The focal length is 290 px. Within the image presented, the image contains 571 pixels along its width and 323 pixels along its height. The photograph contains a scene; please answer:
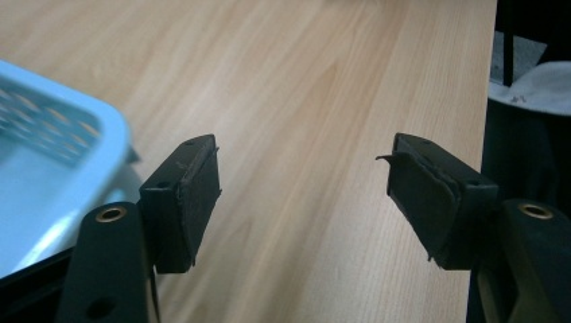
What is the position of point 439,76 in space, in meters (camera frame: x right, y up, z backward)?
(0.127, 0.071, -0.239)

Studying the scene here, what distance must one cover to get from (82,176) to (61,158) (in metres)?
0.101

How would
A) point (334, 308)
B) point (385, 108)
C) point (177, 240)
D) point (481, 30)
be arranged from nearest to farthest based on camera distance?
point (177, 240)
point (334, 308)
point (385, 108)
point (481, 30)

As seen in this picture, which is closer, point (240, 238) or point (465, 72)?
point (240, 238)

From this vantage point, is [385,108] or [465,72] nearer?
[385,108]

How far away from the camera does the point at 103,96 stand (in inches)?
8.00

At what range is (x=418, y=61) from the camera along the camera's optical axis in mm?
246

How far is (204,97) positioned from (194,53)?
48mm

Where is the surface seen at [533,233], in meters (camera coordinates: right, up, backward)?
(0.052, -0.015, -0.060)

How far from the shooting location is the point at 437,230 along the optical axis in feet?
0.261

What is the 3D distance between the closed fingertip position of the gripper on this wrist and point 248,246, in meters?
0.077

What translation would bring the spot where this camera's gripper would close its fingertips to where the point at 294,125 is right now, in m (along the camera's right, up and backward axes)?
(0.001, 0.020, -0.094)

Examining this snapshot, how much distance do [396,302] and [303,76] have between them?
0.165m

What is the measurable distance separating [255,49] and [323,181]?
0.128 metres

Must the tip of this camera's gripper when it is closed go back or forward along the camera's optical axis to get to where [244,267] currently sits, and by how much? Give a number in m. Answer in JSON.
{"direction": "forward", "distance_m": 0.047}

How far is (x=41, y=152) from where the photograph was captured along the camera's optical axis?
0.172 meters

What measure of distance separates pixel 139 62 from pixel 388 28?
0.705 ft

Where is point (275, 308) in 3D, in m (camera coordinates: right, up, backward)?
(-0.005, -0.074, -0.146)

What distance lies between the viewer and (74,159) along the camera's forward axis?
15.3 cm

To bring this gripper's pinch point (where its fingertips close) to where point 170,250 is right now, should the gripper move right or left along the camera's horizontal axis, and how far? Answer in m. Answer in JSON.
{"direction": "left", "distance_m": 0.035}

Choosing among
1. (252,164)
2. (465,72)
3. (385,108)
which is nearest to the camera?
(252,164)

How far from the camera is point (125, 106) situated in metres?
0.200

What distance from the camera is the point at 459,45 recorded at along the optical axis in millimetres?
261

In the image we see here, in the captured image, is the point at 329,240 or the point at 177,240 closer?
the point at 177,240

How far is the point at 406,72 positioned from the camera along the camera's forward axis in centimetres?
23.8

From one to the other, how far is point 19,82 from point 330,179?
0.152 meters

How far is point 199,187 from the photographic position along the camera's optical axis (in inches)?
3.38
